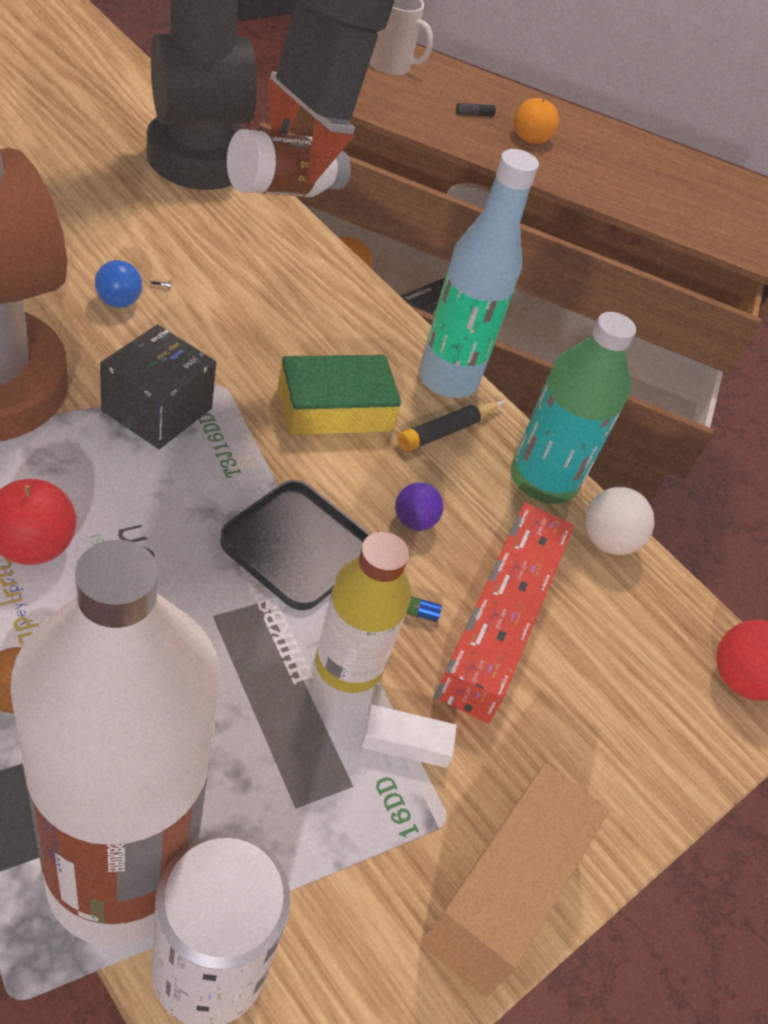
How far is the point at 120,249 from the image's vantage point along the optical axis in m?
0.987

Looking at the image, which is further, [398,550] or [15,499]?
[15,499]

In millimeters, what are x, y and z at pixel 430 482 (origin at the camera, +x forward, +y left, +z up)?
(868, -40, 25)

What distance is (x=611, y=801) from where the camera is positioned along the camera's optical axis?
707 millimetres

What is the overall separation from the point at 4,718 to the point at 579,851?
37.7cm

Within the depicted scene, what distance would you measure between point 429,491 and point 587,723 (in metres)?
0.217

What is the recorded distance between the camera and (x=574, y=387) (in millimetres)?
788

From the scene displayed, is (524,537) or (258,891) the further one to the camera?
(524,537)

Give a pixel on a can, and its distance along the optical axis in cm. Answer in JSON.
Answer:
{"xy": [217, 927], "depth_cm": 48.5}

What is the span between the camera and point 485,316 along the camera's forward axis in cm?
87.0

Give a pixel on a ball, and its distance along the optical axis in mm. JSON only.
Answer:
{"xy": [118, 283], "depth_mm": 901}

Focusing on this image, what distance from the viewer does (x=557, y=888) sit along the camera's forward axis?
1.946 feet

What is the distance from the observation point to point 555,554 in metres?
0.792

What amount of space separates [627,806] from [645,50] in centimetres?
275.8

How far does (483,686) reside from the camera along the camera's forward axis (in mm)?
701

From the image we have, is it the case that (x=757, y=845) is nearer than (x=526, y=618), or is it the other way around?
(x=526, y=618)

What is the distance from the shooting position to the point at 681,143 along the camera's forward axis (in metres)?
3.057

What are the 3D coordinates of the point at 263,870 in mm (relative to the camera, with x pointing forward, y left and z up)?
(507, 61, -181)

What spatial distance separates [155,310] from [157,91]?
260mm
